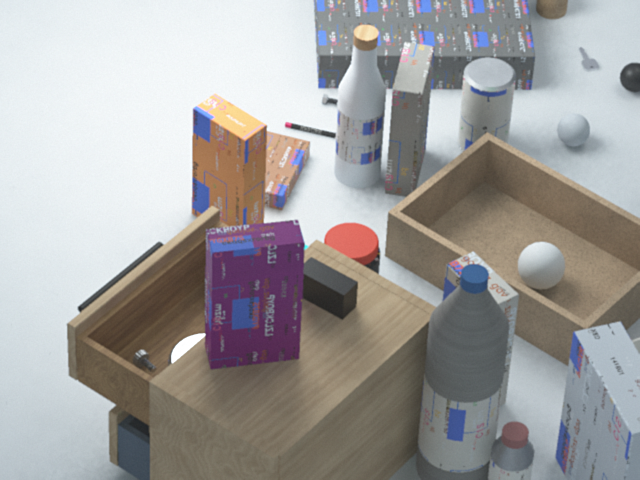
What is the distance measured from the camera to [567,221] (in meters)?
3.43

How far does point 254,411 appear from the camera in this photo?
2.91 meters

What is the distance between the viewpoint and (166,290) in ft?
10.24

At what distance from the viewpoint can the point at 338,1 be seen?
12.036 feet

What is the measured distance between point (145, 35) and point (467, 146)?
0.48m

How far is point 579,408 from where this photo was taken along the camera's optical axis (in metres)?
3.05

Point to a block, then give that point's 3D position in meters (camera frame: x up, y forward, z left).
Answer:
(329, 288), at (-0.053, 2.993, -0.010)

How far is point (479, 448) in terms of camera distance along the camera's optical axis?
3070 mm

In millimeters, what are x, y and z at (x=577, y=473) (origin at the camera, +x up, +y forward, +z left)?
(-265, 3101, -292)

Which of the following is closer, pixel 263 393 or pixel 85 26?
pixel 263 393

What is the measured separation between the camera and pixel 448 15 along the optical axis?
143.93 inches

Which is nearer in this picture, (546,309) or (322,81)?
(546,309)

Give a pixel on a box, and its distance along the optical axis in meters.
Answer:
(409, 119), 3.389 meters

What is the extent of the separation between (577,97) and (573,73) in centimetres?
4.9

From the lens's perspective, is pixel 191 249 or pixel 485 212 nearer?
pixel 191 249

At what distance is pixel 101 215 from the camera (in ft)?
11.26

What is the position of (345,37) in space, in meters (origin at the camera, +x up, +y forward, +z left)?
(0.268, 3.614, -0.034)

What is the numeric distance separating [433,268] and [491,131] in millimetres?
246

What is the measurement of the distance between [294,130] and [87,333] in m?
0.64
